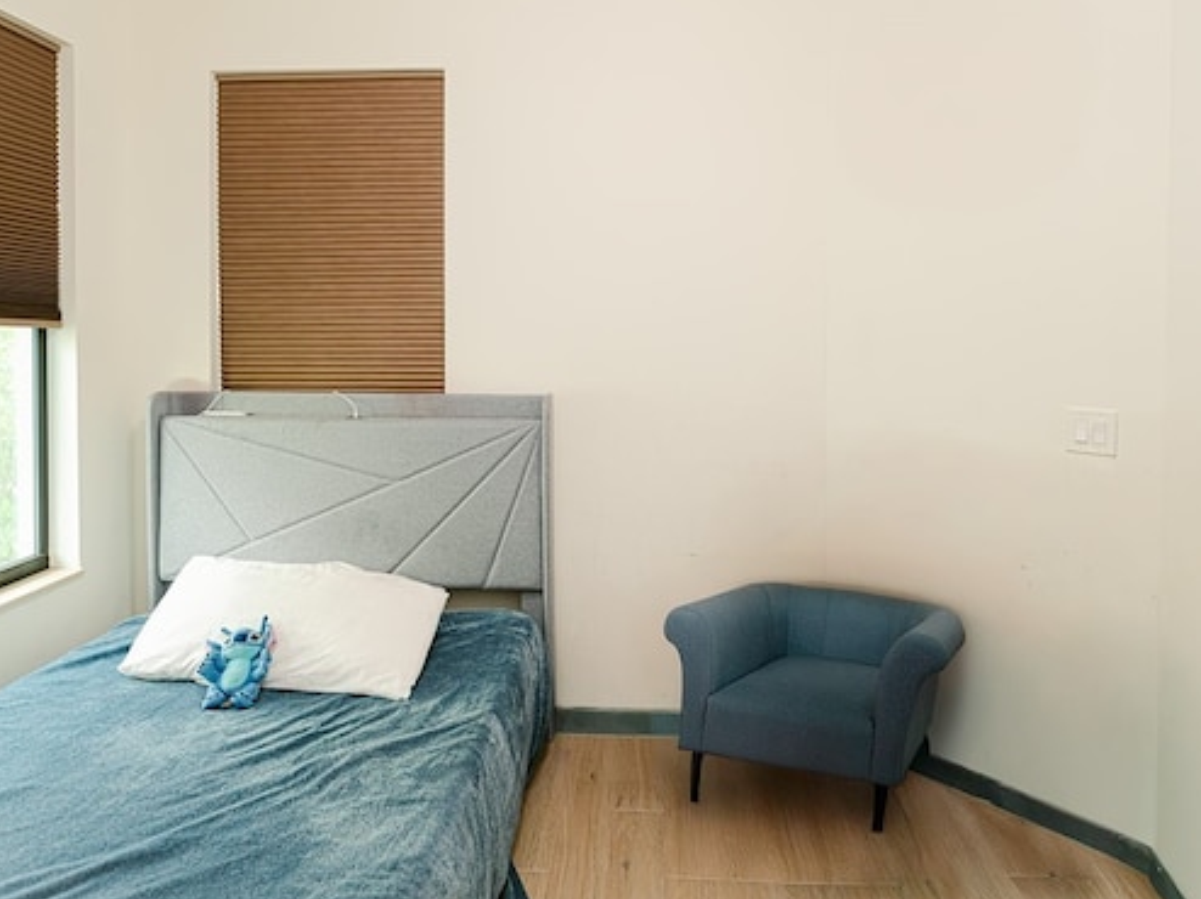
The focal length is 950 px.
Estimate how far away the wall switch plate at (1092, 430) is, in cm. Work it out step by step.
Edges: (1066, 432), (1117, 432)
Physical size: about 14.4 cm
Apparent size = 1117 - 1066 = 51 px
Distance from the camera = focal length * physical size / apparent size = 950 * 14.4 / 51 = 268.2 cm
